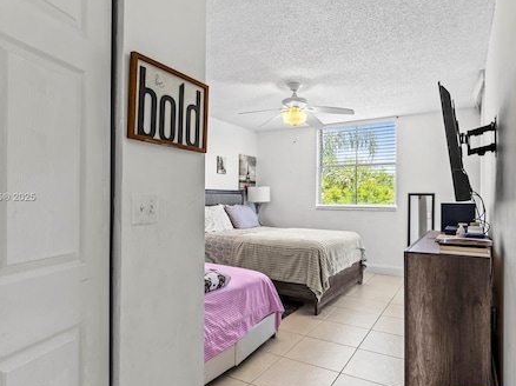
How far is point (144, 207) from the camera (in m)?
1.322
